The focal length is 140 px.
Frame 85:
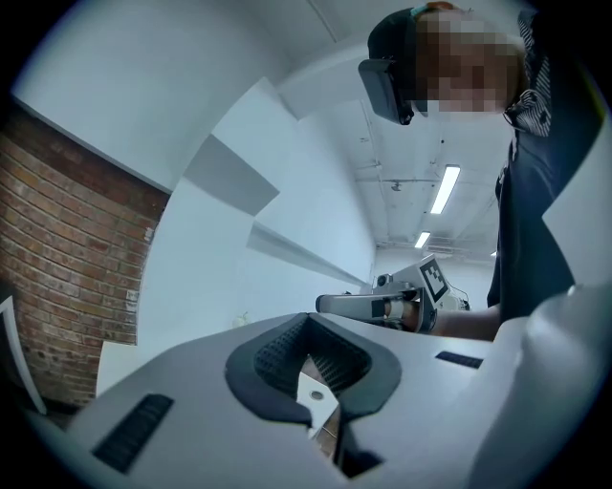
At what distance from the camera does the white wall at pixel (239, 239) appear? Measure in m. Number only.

0.70

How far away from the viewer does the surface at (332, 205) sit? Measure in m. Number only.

1.66

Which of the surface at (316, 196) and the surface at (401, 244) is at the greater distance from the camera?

surface at (401, 244)

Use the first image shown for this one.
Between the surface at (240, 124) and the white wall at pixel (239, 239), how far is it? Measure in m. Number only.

0.53

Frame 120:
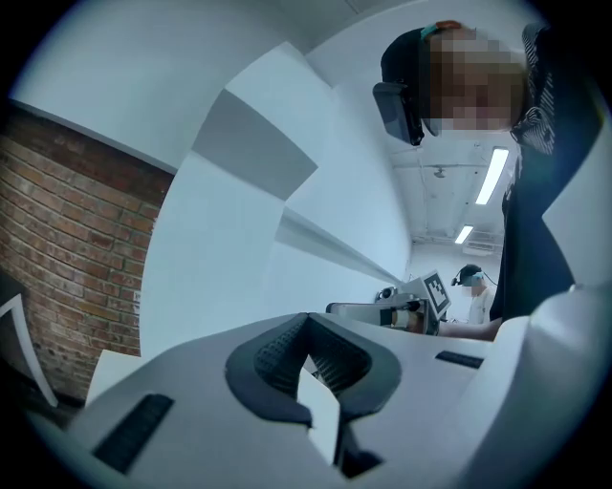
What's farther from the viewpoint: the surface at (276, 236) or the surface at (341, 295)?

surface at (341, 295)

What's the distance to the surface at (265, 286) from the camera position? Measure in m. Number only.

0.77

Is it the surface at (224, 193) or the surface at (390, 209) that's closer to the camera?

surface at (224, 193)

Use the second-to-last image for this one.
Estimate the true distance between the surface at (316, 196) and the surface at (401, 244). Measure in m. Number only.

4.25

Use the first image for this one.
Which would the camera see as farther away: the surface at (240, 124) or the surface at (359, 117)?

surface at (359, 117)

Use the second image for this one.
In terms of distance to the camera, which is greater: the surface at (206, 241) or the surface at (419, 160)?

surface at (419, 160)

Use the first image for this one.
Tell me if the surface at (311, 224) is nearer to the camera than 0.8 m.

No

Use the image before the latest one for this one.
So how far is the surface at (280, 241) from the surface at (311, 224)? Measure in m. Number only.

0.33

